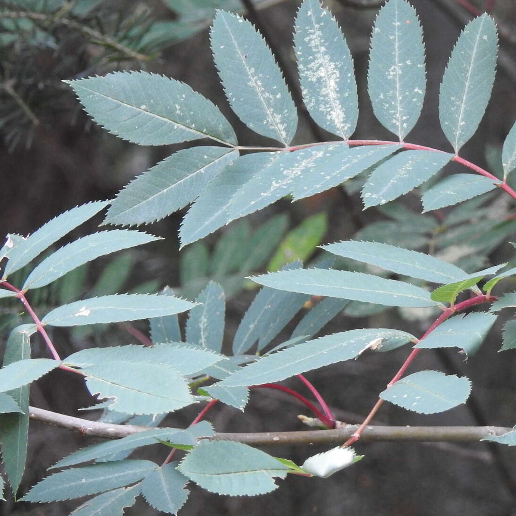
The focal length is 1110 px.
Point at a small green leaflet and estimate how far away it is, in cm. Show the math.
Position in the image: (315, 354)
Edges: (221, 381), (410, 335)
Size in the image = √((410 − 221)² + (381 − 335)²) = 195 px
Real size ≈ 5.3 cm
Depth = focal length × real size / size in the image = 1110 × 5.3 / 195 = 30.2 cm
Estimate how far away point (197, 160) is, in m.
0.34
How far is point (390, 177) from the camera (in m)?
0.33
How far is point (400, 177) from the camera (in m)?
0.33
